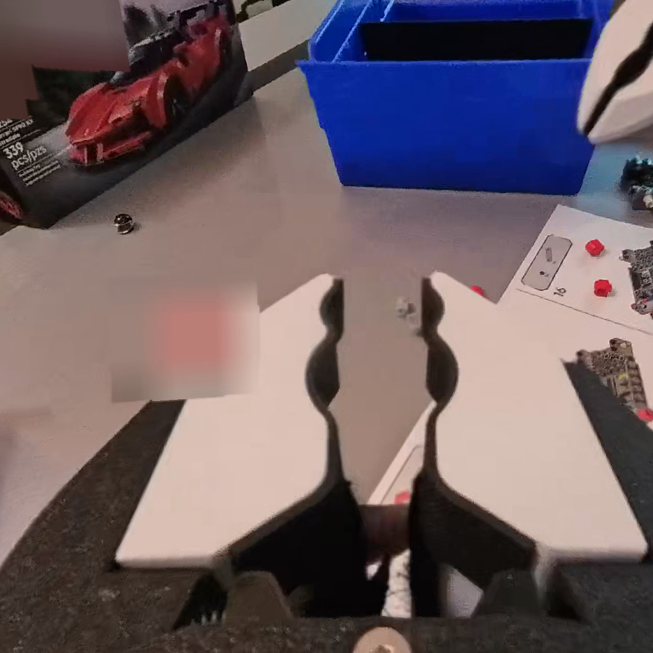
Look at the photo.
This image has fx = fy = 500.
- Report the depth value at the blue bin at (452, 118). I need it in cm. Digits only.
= 32.8
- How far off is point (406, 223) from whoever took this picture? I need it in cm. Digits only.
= 36.0
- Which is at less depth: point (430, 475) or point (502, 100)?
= point (430, 475)
